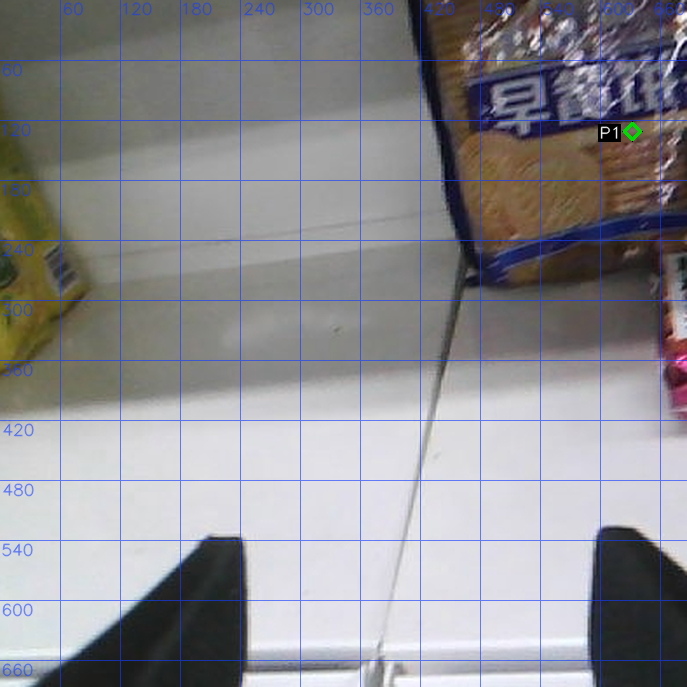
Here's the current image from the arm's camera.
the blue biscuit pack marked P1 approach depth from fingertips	12.6in
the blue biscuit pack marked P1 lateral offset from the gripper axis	4.2in right
